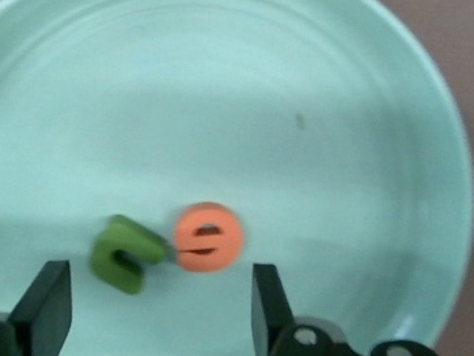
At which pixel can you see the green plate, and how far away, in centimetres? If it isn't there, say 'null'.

(168, 51), 18.0 centimetres

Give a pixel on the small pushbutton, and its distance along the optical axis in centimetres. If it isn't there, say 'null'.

null

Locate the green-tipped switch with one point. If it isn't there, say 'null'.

null

